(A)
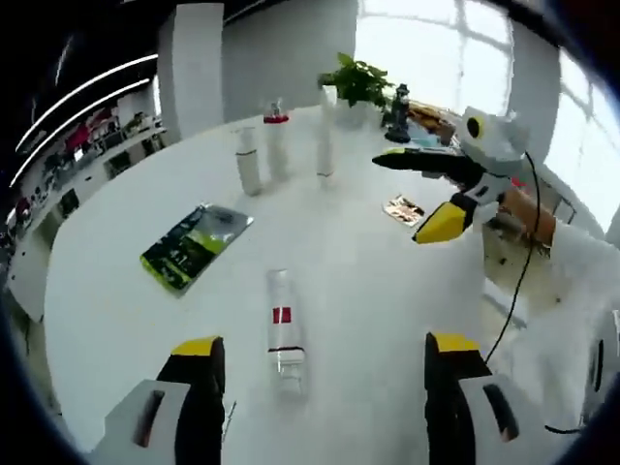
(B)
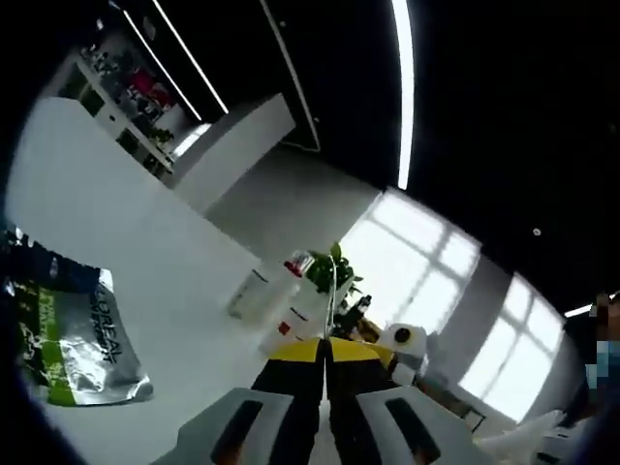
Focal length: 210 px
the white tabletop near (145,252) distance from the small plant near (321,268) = 872 millimeters.
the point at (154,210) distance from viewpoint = 372 millimeters.
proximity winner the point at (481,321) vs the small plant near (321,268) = The small plant near (321,268).
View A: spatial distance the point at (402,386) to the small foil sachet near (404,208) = 273 millimeters.
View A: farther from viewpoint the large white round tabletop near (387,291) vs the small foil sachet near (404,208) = The small foil sachet.
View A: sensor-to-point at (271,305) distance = 165 millimeters.
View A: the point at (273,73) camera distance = 2057 millimeters.
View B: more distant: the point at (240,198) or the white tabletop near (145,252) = The point at (240,198).
